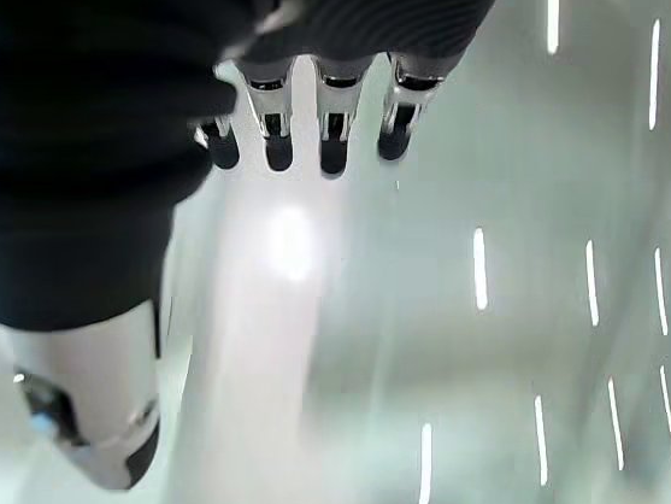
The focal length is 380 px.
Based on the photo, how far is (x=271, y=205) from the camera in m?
0.28

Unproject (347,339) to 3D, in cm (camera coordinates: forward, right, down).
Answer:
(29.8, 0.9, 6.8)

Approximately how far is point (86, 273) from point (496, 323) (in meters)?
0.32

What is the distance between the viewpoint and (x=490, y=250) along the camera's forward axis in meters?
0.32

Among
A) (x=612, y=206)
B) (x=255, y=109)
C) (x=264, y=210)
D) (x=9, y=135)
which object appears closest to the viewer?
(x=9, y=135)

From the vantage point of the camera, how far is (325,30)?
0.08m

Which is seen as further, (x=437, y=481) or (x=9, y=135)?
(x=437, y=481)

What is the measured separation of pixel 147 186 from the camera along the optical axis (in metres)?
0.06

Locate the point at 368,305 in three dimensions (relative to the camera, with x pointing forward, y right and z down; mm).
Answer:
(301, 25, 42)

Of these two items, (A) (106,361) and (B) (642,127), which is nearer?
(A) (106,361)

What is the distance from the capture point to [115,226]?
2.40 inches

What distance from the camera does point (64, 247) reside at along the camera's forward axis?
58mm

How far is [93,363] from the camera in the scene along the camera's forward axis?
69 millimetres

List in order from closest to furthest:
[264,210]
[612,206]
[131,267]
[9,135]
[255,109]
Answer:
[9,135] → [131,267] → [255,109] → [264,210] → [612,206]

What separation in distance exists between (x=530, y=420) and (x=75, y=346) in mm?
368

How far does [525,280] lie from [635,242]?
10.3 cm

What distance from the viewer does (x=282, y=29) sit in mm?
74

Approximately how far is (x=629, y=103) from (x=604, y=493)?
0.34 m

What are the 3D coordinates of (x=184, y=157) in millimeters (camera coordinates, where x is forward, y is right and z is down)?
(66, -27, -17)

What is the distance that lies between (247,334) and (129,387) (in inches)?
8.29

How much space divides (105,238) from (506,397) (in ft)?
1.15

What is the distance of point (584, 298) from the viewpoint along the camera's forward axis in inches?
13.42
